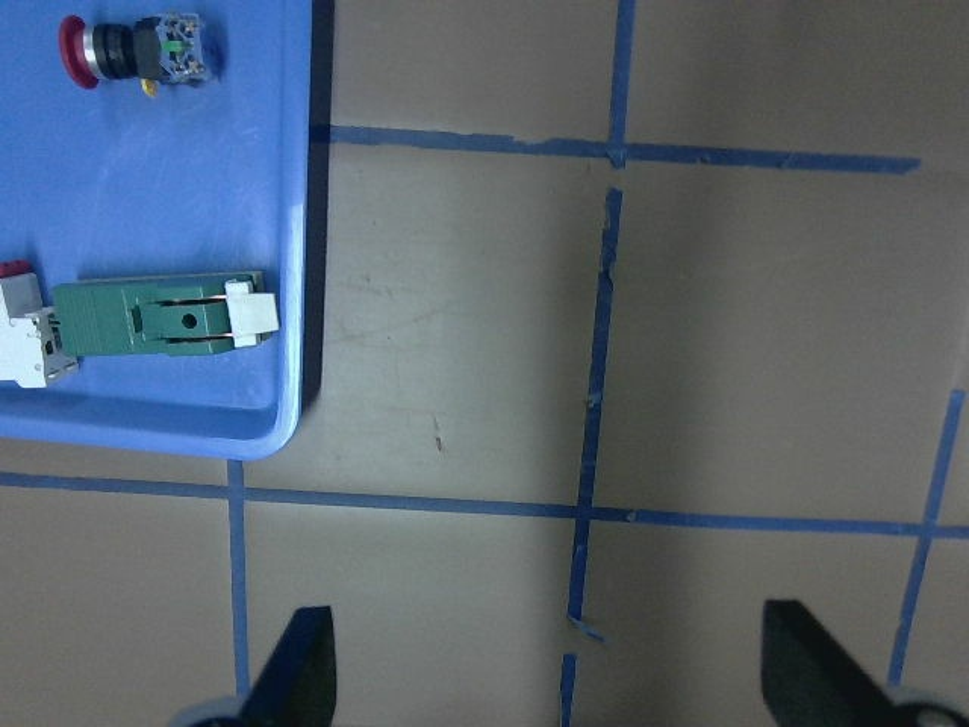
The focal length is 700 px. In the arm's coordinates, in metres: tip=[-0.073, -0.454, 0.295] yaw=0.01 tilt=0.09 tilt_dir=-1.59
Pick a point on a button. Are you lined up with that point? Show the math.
Button: at (140, 49)
Going straight down, the gripper lands at: (511, 359)
Offset right in the image: about -0.203 m
Offset up in the image: about 0.186 m
Image right, in the arm's axes = (cos(yaw), sin(yaw)) = (cos(0.01), sin(0.01)) = (1.000, 0.010)
Image up, in the arm's axes = (-sin(yaw), cos(yaw)) = (-0.010, 1.000)
Move = offset right * image right + offset up * image up = -0.203 * (1.000, 0.010) + 0.186 * (-0.010, 1.000) = (-0.205, 0.184) m
Target = tip + move = (-0.073, -0.454) + (-0.205, 0.184) = (-0.278, -0.270) m
Length of the move = sqrt((-0.205)^2 + 0.184^2) = 0.275 m
Lined up (within 0.02 m)? 0.275 >= 0.02, so no
